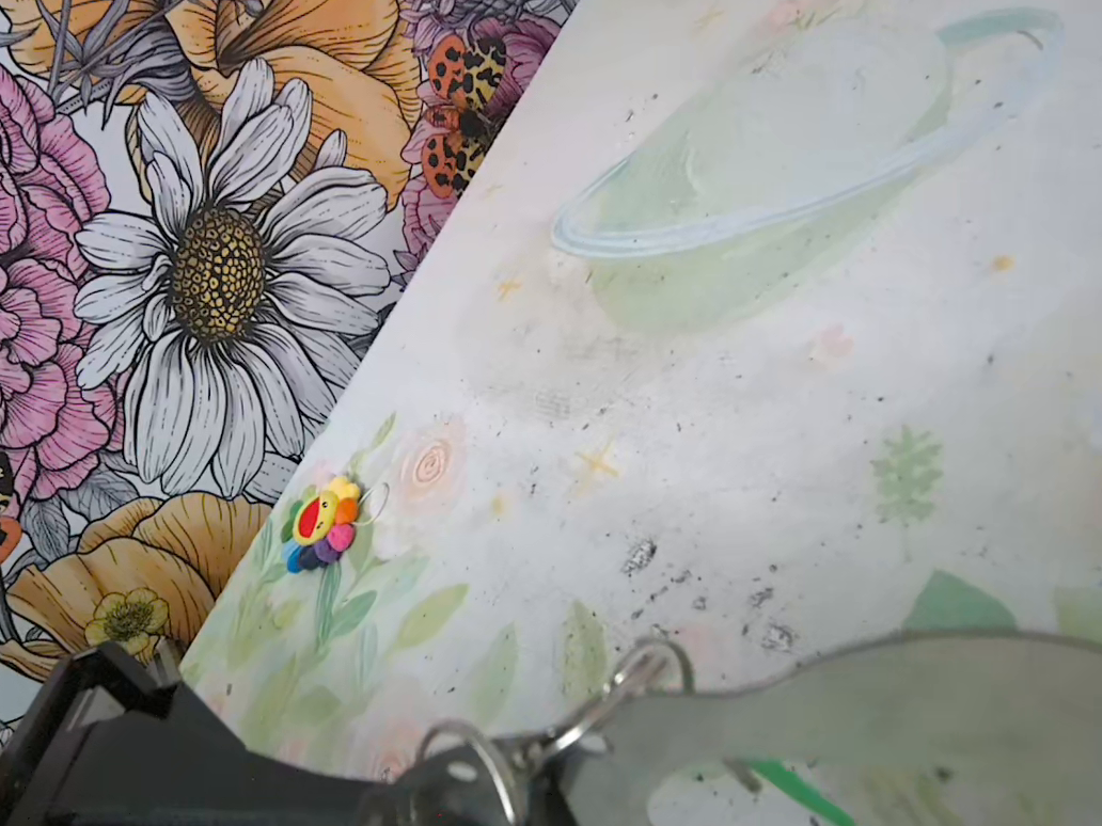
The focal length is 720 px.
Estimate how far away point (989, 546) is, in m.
0.222
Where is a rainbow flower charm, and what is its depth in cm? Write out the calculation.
Position in the image: (325, 519)
Edges: (324, 486), (324, 566)
Span in the image = 566 - 486 = 80 px
Physical span ≈ 5.6 cm
Depth = focal length · physical span / span in the image = 720 · 5.6 / 80 = 50.4 cm
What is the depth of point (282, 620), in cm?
50.6
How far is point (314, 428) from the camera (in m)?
0.680
